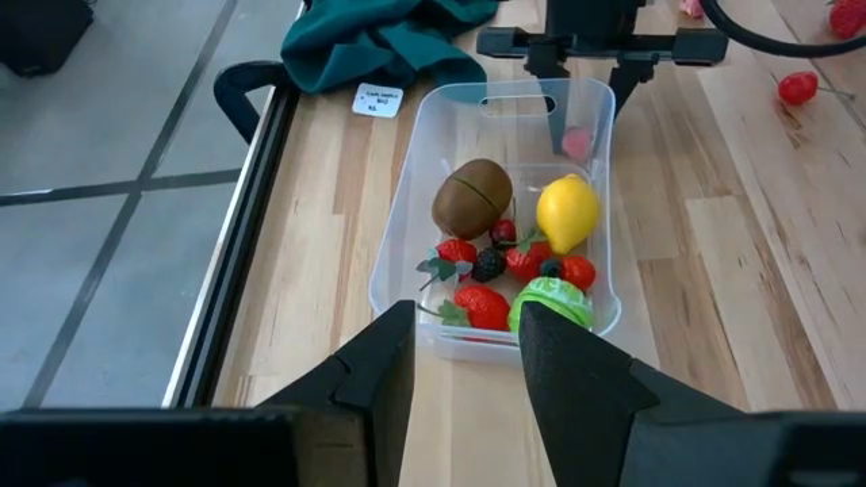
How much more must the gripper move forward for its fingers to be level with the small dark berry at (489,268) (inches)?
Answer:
7.6 in ahead.
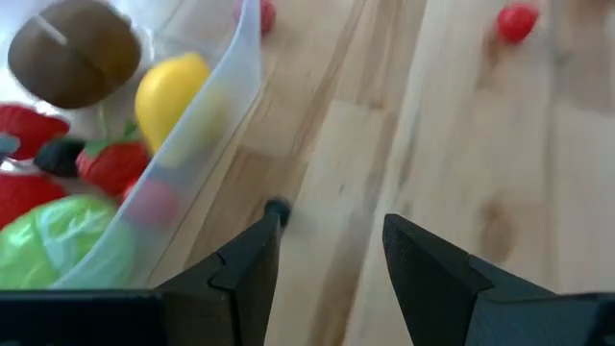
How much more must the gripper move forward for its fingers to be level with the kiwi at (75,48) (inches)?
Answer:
2.9 in ahead.
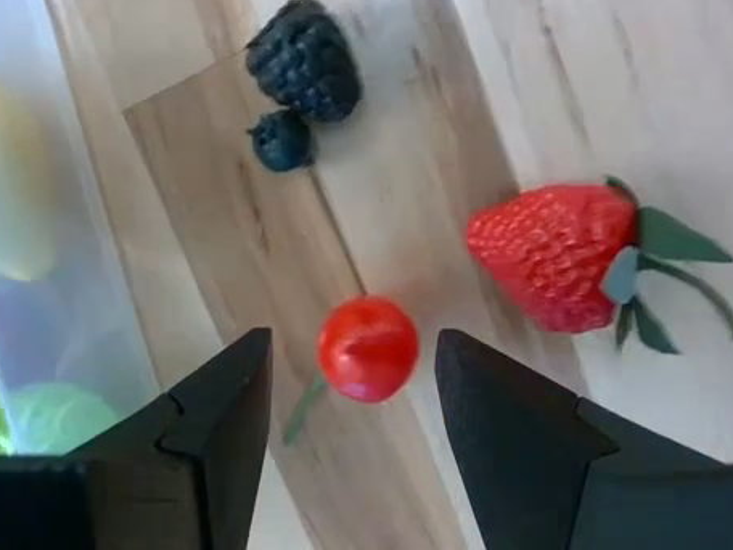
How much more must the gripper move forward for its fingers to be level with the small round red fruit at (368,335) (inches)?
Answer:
0.3 in ahead.
